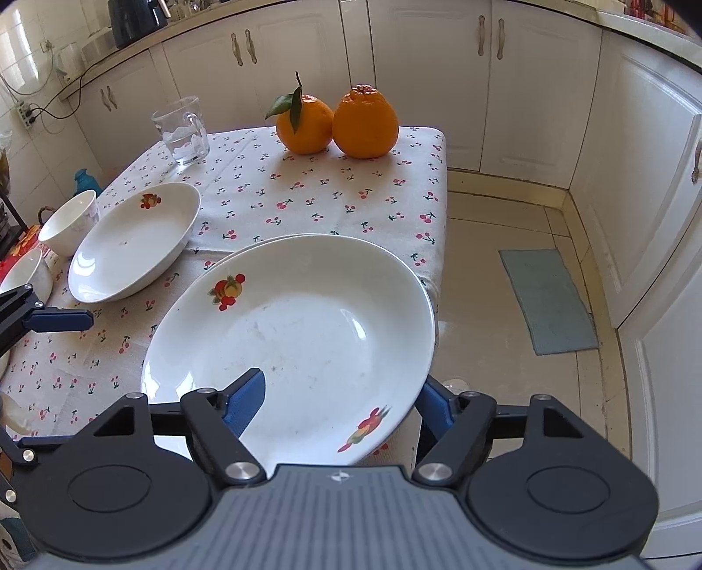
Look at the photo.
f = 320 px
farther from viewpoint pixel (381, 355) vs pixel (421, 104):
pixel (421, 104)
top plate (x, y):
(307, 333)
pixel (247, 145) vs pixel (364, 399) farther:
pixel (247, 145)
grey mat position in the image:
(549, 298)
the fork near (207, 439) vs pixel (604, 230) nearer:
can't see any fork
